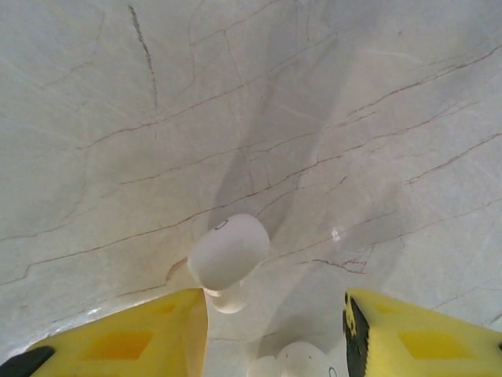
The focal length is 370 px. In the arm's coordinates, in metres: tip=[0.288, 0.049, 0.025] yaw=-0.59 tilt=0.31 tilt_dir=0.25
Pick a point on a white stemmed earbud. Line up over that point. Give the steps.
White stemmed earbud: pixel (227, 253)
Going straight down, the gripper lands at: (264, 279)
Offset right in the picture ≈ -0.011 m
Offset up in the picture ≈ 0.014 m
Picture right, in the arm's axes = (cos(yaw), sin(yaw)) = (cos(-0.59), sin(-0.59)) = (0.831, -0.556)
Picture up, in the arm's axes = (-sin(yaw), cos(yaw)) = (0.556, 0.831)
Move = offset right × picture right + offset up × picture up = -0.011 × (0.831, -0.556) + 0.014 × (0.556, 0.831) = (-0.001, 0.018) m
Goal = tip + move = (0.288, 0.049) + (-0.001, 0.018) = (0.287, 0.067) m
Length of the move = √((-0.001)² + 0.018²) = 0.018 m
Lined up before the move (within 0.02 m)? 0.018 < 0.02, so yes
